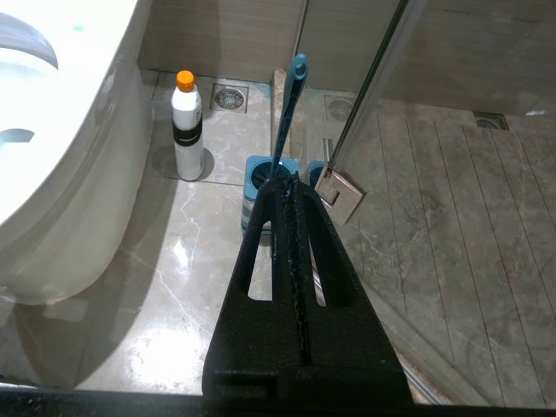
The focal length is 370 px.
Which side, left or right, should the arm veer to deliberately nudge the orange cap at (185, 77)? left
Would the NumPy slice img[:, img.shape[1] // 2:] include the orange cap at (185, 77)? no
